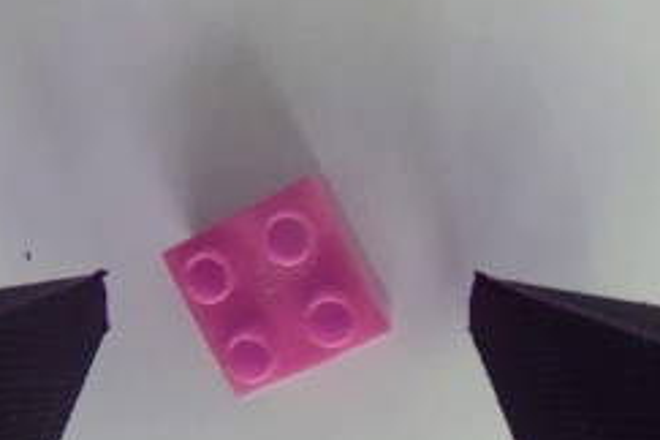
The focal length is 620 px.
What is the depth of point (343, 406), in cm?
12.0
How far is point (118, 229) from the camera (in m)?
0.130
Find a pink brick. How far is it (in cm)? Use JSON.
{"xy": [278, 286], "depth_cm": 10.8}
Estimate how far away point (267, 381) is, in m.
0.105
